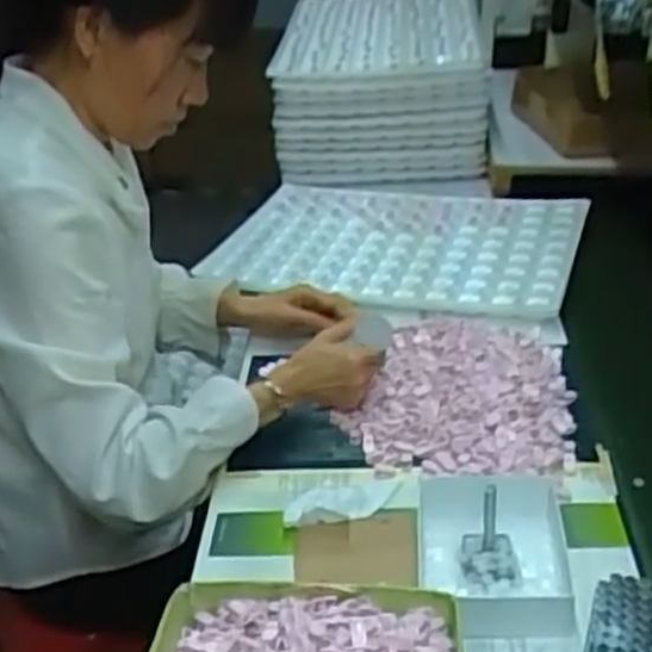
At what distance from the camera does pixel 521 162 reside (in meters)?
1.372

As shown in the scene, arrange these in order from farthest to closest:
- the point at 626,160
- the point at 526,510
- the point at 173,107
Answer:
1. the point at 626,160
2. the point at 173,107
3. the point at 526,510

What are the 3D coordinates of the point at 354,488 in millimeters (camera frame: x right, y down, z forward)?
(29, 162, 919)

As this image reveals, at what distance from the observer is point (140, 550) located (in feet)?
3.457

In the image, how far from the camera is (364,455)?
96.7cm

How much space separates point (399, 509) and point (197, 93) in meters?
0.452

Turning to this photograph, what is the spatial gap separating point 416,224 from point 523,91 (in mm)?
281

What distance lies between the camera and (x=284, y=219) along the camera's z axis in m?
1.456

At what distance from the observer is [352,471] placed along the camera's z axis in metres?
0.940

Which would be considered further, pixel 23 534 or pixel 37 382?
pixel 23 534

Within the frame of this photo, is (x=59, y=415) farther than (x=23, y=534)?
No

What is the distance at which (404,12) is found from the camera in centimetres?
153.0

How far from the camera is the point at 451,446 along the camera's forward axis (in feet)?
3.068

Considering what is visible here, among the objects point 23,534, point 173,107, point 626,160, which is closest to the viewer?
point 173,107

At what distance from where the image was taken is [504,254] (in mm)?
1249

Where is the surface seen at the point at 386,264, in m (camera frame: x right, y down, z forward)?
(0.084, -0.085, 1.289)

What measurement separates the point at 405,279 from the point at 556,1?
0.638 metres

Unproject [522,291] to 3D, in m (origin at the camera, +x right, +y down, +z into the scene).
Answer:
(0.249, -0.044, 1.171)

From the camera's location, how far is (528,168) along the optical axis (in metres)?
1.374

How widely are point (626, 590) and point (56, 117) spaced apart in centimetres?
68.6

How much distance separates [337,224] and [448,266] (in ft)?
0.741

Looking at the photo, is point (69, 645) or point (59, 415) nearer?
point (59, 415)

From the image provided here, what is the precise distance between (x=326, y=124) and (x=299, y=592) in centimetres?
94.3
